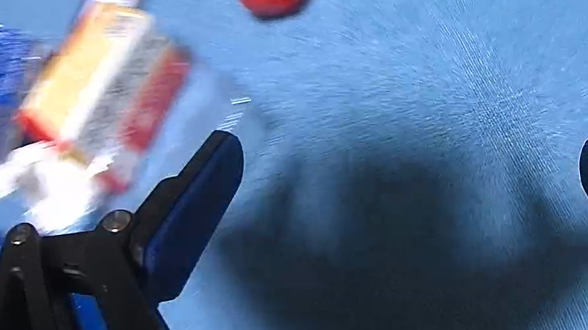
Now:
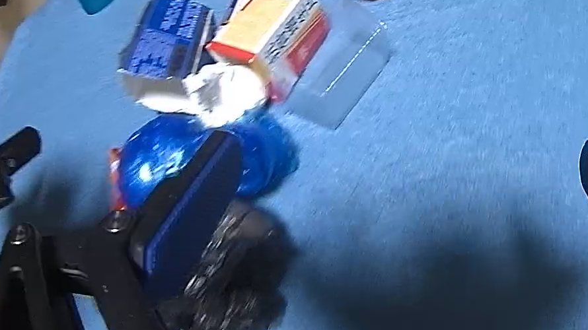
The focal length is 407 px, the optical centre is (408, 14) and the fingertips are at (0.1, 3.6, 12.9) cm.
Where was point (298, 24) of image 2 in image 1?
[133, 81]
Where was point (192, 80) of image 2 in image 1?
[2, 172]
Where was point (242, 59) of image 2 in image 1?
[56, 142]
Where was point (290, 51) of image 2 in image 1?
[126, 123]
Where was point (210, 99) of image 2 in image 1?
[34, 193]
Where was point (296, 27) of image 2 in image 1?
[132, 86]
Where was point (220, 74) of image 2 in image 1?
[35, 164]
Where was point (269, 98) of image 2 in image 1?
[106, 188]
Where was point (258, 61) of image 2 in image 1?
[73, 148]
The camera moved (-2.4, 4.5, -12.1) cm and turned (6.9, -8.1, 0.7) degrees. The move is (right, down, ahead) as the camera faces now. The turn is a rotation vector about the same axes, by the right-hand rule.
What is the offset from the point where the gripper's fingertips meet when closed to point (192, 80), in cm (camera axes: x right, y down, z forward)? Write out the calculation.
Same point in image 1: (2, 172)
Lens distortion: too large to triangulate
Estimated depth ~ 24.6 cm
Right of the camera ~ -14.7 cm
Down from the camera ~ 4.5 cm
Offset = (right, down, depth) - fingertips = (-14.7, 4.5, 24.6) - (0.1, 3.6, 12.9) = (-14.8, 0.9, 11.7) cm
If I closed now, would that point be between the fingertips? no
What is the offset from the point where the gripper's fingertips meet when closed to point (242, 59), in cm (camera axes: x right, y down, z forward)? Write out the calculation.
Same point in image 1: (56, 142)
Lens distortion: too large to triangulate
Estimated depth ~ 25.4 cm
Right of the camera ~ -11.1 cm
Down from the camera ~ 3.0 cm
Offset = (right, down, depth) - fingertips = (-11.1, 3.0, 25.4) - (0.1, 3.6, 12.9) = (-11.2, -0.6, 12.5) cm
If I closed now, would that point be between the fingertips? no
